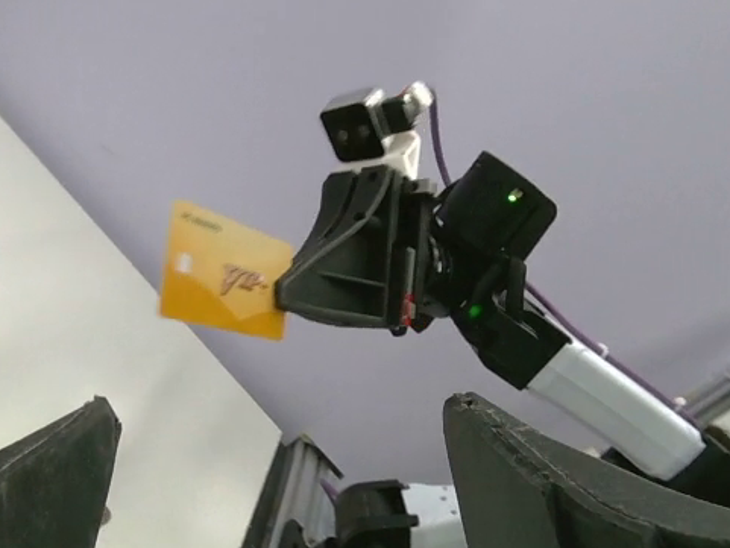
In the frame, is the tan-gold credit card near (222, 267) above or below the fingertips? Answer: above
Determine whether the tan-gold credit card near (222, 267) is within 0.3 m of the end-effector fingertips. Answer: yes
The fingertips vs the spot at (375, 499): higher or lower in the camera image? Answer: higher
